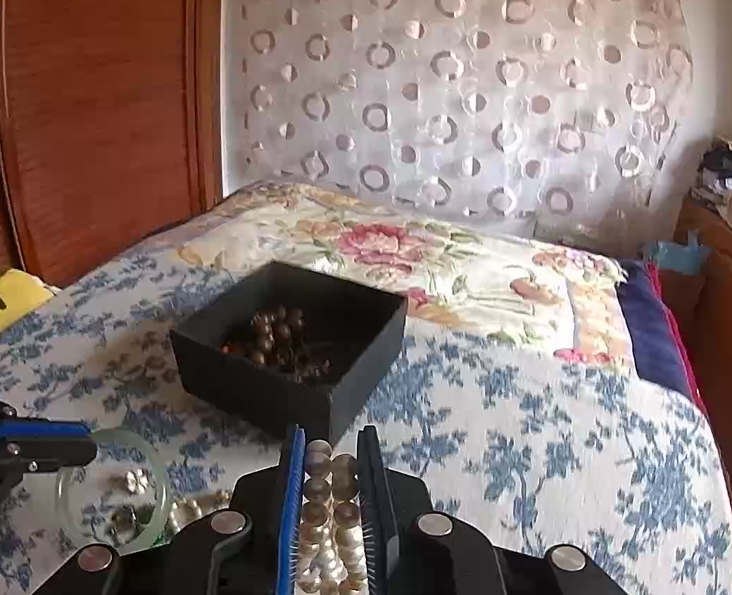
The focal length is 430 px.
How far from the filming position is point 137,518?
20.0 cm

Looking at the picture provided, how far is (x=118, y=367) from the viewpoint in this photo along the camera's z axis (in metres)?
0.311

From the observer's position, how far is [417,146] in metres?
2.028

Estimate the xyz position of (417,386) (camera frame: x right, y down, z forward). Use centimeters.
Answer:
(3.9, 6.7, 32.4)

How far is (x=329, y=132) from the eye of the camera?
6.921 feet

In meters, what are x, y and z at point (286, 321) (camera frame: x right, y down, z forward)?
(-0.064, 0.019, 0.348)

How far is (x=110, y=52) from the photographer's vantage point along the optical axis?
854 mm

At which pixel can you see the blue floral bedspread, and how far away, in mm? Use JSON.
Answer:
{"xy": [545, 457], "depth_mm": 266}

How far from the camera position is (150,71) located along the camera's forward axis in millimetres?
1027

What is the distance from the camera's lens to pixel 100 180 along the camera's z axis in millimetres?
964

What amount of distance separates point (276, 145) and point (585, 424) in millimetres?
2228

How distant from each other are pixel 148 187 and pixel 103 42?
47.8 cm

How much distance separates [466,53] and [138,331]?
1.940 metres

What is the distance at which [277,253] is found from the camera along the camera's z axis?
1156 millimetres

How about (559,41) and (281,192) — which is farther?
(559,41)

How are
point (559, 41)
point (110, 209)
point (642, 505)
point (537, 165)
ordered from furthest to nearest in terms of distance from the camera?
1. point (537, 165)
2. point (559, 41)
3. point (110, 209)
4. point (642, 505)

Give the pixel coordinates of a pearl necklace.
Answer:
(326,534)

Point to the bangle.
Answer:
[154,471]

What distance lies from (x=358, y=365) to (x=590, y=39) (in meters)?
2.043

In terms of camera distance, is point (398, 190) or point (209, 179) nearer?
point (209, 179)
